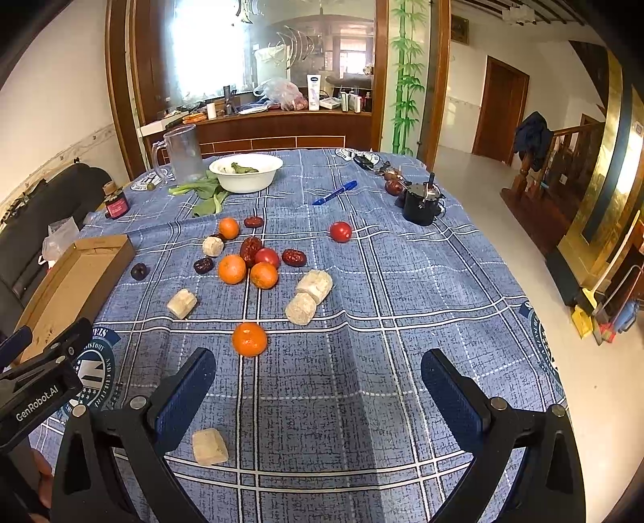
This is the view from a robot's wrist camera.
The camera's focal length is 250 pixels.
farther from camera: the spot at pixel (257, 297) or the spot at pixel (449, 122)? the spot at pixel (449, 122)
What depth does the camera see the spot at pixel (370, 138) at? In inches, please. 35.5 inches
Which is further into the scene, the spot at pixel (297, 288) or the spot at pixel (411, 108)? the spot at pixel (411, 108)
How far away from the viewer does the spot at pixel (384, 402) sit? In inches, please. 7.6 inches
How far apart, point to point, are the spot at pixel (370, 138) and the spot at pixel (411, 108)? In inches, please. 11.1 inches
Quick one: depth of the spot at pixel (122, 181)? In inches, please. 45.6 inches
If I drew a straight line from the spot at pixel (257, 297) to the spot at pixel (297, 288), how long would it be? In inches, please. 2.1 inches
